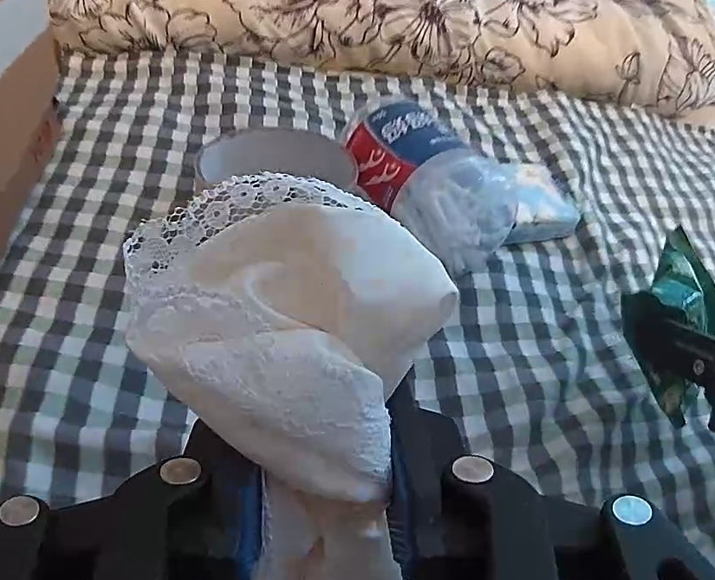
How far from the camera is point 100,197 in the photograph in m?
0.258

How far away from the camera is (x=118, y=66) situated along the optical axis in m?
0.336

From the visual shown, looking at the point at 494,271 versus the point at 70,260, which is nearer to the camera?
the point at 70,260

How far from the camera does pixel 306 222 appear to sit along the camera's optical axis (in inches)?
3.42

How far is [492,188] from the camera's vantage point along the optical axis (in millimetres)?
244

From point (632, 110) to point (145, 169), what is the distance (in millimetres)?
410

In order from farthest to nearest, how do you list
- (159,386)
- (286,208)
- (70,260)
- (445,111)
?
(445,111), (70,260), (159,386), (286,208)

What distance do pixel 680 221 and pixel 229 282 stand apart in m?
0.381

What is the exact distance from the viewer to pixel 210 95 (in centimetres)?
32.6

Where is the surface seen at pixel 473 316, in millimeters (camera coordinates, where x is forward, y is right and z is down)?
(257, 57, 13)

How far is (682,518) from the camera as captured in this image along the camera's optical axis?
0.197 metres

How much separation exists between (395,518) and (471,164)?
192mm

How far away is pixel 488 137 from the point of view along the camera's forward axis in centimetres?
35.8

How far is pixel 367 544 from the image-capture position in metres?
0.089

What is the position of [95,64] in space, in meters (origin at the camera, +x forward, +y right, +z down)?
(0.334, -0.192, -0.164)

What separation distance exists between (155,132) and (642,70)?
41.1cm

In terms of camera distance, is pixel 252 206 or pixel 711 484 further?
pixel 711 484

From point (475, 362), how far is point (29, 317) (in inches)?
7.80

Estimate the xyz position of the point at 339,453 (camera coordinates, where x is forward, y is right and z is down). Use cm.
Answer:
(8.2, -0.3, 2.6)

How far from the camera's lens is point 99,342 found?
201 mm

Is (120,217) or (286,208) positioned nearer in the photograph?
(286,208)

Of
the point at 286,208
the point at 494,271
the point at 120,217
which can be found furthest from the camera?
the point at 494,271

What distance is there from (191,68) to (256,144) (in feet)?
0.366
